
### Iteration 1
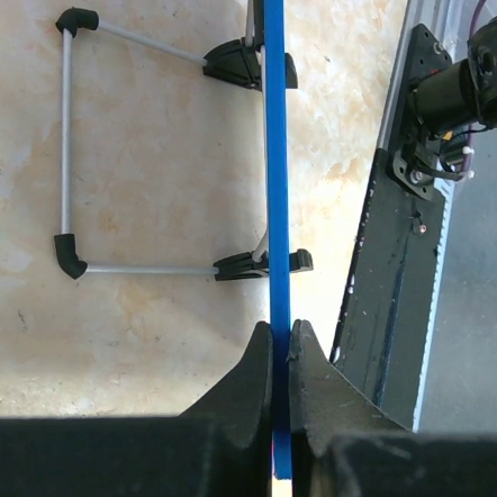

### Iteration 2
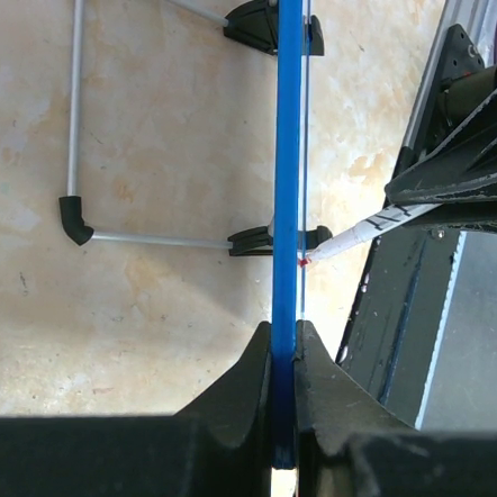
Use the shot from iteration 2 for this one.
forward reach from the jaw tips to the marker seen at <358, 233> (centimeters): 8.3
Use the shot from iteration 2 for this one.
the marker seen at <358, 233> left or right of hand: right
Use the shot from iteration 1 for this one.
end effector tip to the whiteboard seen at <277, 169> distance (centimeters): 4.9
